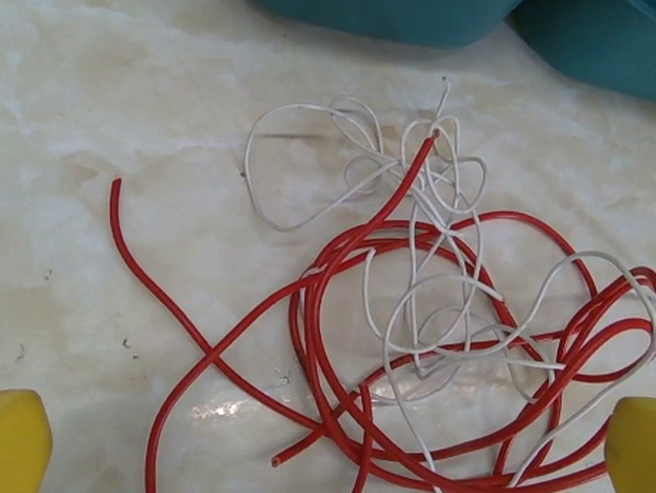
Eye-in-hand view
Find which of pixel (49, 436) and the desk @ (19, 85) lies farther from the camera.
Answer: The desk @ (19, 85).
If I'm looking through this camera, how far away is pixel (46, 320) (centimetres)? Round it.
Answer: 19 cm.
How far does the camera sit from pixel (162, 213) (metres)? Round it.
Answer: 0.22 m.
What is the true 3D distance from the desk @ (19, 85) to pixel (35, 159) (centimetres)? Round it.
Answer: 3 cm.
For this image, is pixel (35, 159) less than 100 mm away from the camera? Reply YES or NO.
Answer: NO.
